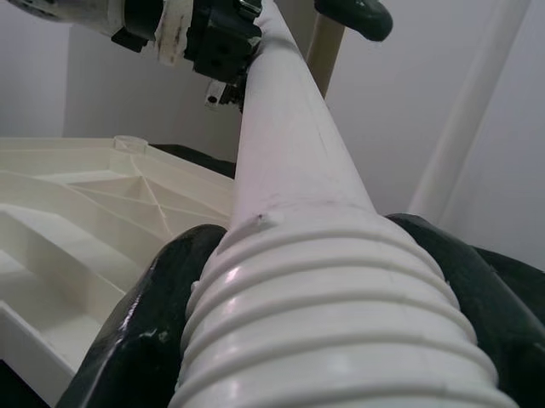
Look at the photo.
How far is the point at (173,342) from where the picture was taken (inches)? Digits only.
Answer: 2.5
Along the viewing direction, how far away is the point at (442,254) (inches)? Digits only.
Answer: 2.8
depth from camera for the point at (117,321)
Give it in inches. Digits only.
Answer: 2.4
If you stretched a string from the point at (173,342) straight to the point at (442,254), how long would it be (inches)? Digits only.
Answer: 2.2
What's the camera's distance to the point at (180,292) (inches)? Digits only.
Answer: 2.6
Estimate depth: the point at (220,321). Give it in inches. Digits only.
Answer: 2.5
Is the gap between the camera and the point at (287,178) smaller than 2 inches? Reply YES or NO.
Answer: NO.
